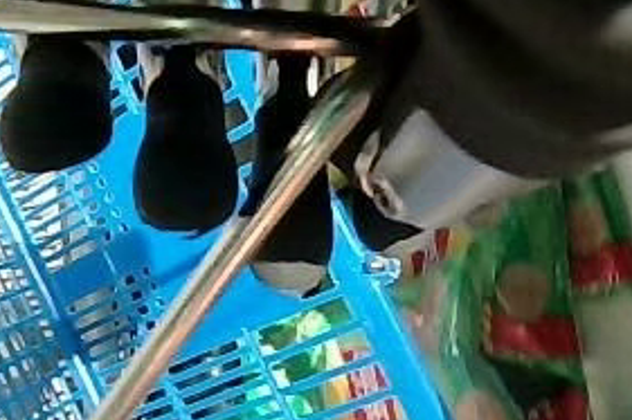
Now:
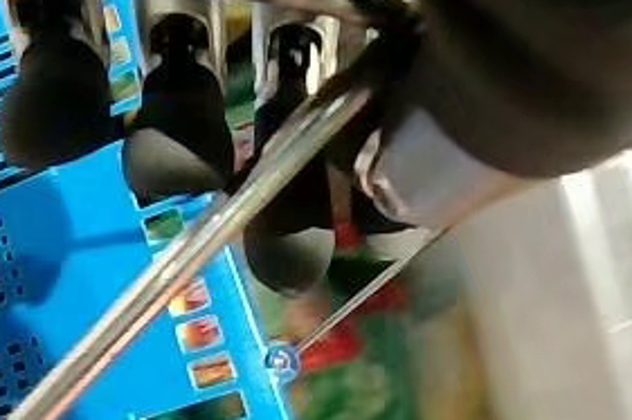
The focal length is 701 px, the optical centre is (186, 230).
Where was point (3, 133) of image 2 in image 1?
moved
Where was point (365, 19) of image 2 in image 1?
on the gripper
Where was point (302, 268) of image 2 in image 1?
moved
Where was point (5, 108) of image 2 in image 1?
moved
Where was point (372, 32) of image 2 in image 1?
on the gripper
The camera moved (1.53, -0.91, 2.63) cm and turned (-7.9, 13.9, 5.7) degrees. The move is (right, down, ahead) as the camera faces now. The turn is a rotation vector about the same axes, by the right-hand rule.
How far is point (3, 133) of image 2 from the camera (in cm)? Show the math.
Same point in image 1: it moved, so can't triangulate
Depth ~ 12.1 cm
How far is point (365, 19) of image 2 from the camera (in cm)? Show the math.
Same point in image 1: it moves with the camera, so can't triangulate
Depth ~ 10.1 cm
